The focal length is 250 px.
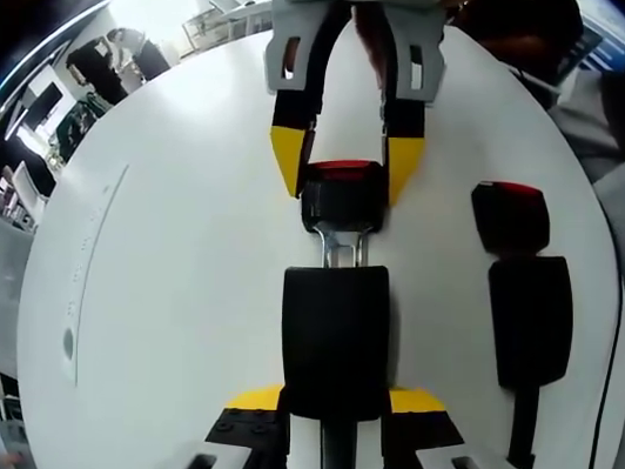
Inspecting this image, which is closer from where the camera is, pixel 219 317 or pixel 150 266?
pixel 219 317

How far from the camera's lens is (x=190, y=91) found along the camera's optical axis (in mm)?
306

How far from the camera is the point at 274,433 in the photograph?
2.31 inches

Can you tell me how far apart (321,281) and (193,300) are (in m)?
0.099

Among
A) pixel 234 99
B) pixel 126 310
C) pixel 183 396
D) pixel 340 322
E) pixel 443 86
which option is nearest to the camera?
pixel 340 322

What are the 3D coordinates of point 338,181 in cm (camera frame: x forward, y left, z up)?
(14.1, -1.5, 3.1)

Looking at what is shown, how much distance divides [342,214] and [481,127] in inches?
6.53

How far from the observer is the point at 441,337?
0.112 m

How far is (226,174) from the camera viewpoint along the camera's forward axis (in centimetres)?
19.4

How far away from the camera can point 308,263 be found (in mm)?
146

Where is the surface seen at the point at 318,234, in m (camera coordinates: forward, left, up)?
(0.151, -0.004, 0.000)

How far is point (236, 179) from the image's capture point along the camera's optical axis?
0.619 ft

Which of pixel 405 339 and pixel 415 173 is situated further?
pixel 415 173

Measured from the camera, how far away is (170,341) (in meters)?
0.141

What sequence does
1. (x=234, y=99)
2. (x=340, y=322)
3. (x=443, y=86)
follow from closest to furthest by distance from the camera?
(x=340, y=322), (x=443, y=86), (x=234, y=99)

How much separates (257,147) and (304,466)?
232 mm

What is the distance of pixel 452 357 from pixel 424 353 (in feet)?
0.056

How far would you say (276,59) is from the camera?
0.113 metres

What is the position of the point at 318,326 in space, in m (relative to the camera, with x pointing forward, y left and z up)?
(0.099, -0.002, -0.038)

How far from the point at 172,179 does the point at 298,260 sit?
16.0 centimetres

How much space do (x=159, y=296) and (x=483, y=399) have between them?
8.90 inches

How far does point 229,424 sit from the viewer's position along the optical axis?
0.202ft

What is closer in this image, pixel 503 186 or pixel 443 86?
pixel 503 186
